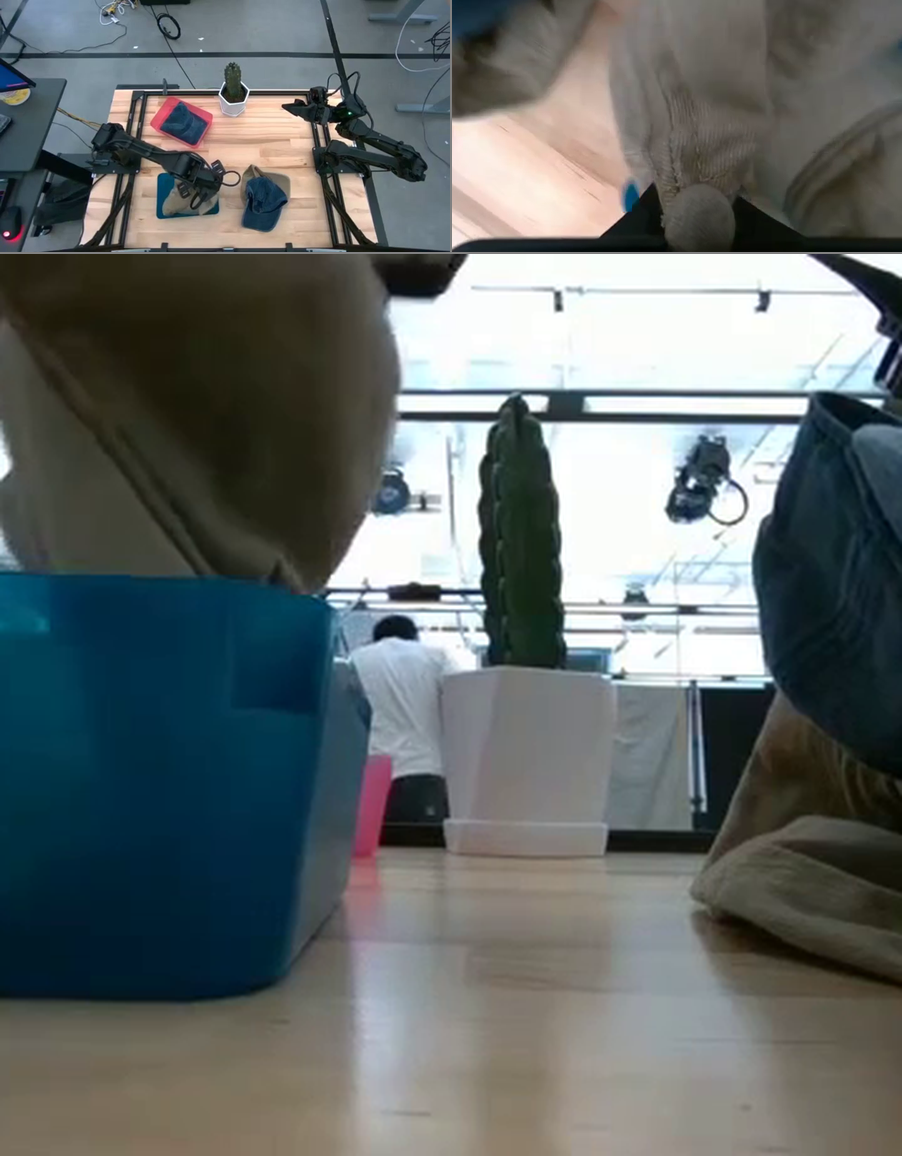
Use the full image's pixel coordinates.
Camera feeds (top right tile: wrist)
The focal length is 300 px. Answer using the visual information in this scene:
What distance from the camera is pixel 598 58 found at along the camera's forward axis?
255 millimetres

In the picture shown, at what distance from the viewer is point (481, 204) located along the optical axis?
312 millimetres

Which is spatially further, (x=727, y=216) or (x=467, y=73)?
(x=467, y=73)

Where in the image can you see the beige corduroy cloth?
(700, 145)

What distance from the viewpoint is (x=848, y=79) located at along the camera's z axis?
0.216 metres

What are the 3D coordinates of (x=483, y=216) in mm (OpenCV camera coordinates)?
(-217, 101, 315)

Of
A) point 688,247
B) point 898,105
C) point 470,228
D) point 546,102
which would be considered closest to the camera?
point 688,247

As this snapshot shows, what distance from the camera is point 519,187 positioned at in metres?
0.297

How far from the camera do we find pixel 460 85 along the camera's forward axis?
22.8cm

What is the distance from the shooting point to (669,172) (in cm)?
8.1

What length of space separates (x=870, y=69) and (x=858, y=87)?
14mm

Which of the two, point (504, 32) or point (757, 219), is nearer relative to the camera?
point (757, 219)

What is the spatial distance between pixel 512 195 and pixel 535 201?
0.092 ft

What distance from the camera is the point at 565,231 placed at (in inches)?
11.66

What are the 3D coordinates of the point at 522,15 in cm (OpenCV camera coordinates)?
(-12.3, -8.8, 22.7)

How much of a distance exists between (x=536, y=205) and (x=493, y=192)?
56 millimetres

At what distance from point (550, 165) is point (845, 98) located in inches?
10.22

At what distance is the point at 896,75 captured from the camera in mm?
209
